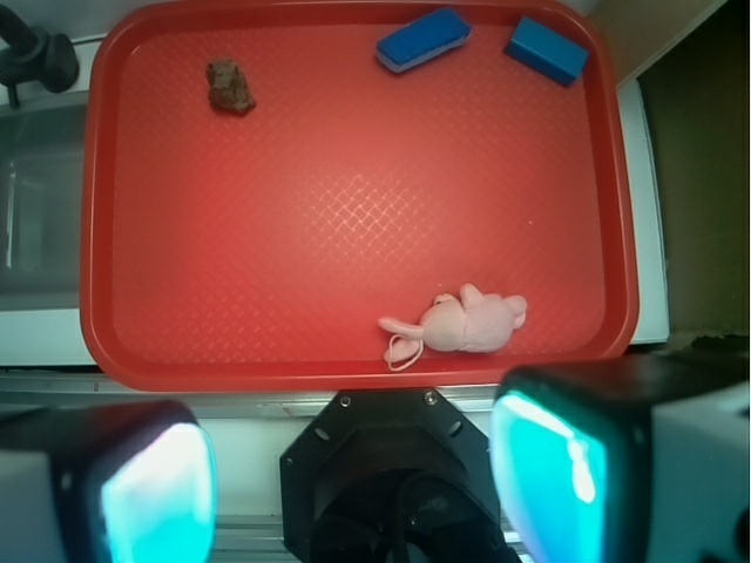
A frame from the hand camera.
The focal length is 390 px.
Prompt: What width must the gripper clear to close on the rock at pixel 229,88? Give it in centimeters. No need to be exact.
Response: About 3 cm

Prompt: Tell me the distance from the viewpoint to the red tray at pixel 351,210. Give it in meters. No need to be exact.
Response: About 0.28 m

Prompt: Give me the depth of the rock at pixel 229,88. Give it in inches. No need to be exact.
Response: About 10 in

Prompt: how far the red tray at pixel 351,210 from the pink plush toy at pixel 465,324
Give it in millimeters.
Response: About 115 mm

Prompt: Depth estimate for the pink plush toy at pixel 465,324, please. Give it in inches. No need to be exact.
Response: About 10 in

